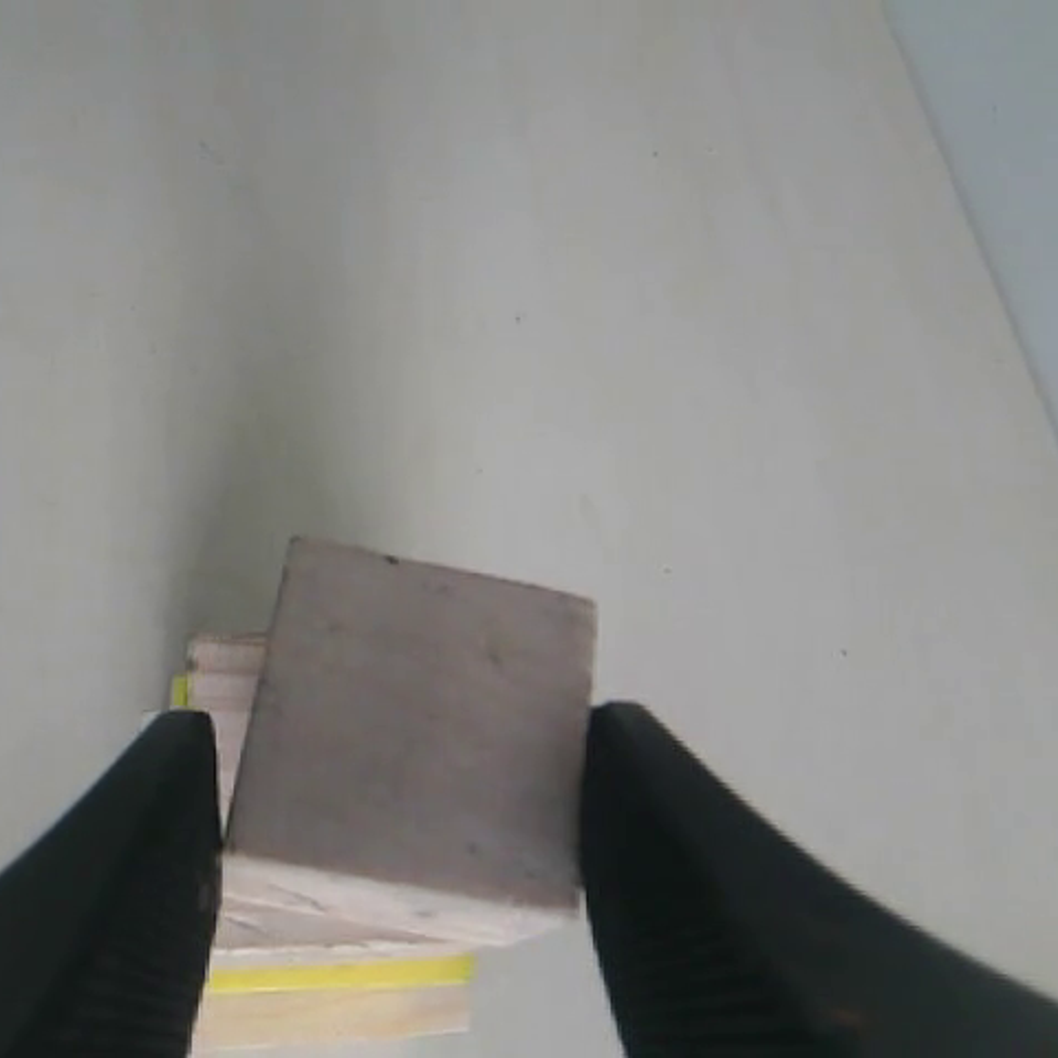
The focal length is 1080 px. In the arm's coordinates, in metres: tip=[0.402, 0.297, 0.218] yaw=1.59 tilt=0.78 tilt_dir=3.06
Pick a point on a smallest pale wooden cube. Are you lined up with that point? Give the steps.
Smallest pale wooden cube: pixel (406, 792)
Spot straight below the gripper: (401, 790)
Error right in the image ≈ 0.000 m
Error up in the image ≈ -0.002 m
Image right, in the arm's axes = (cos(yaw), sin(yaw)) = (cos(1.59), sin(1.59)) = (-0.019, 1.000)
Image up, in the arm's axes = (-sin(yaw), cos(yaw)) = (-1.000, -0.019)
Move = error right × image right + error up × image up = 0.000 × (-0.019, 1.000) + (-0.002) × (-1.000, -0.019) = (0.002, 0.000) m
Goal = tip + move = (0.402, 0.297) + (0.002, 0.000) = (0.404, 0.297) m
Length of the move = √(0.002² + 0.000²) = 0.002 m
Lined up (within 0.02 m)? 0.002 < 0.02, so yes
